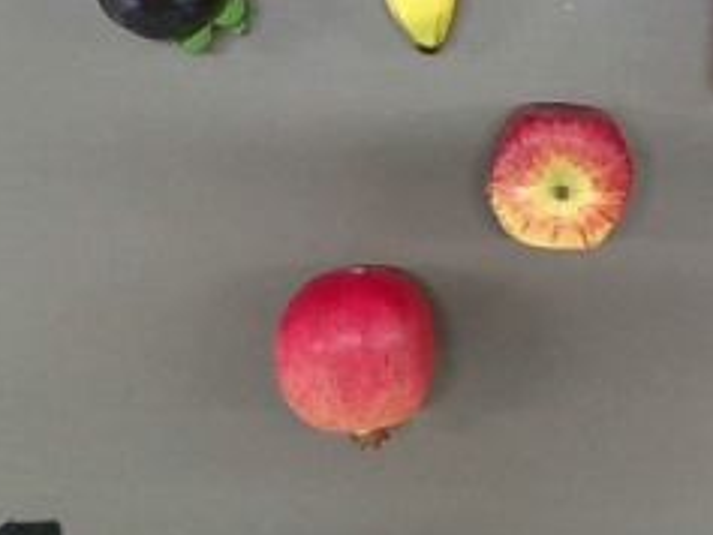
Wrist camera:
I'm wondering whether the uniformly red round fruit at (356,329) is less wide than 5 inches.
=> Yes.
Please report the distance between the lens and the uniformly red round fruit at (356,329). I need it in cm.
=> Around 52.9 centimeters.
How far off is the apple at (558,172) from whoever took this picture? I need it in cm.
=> About 51.5 centimeters.
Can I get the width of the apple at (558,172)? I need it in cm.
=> Just about 6.3 centimeters.
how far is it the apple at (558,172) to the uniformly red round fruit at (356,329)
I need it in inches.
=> Roughly 4.6 inches in a straight line.
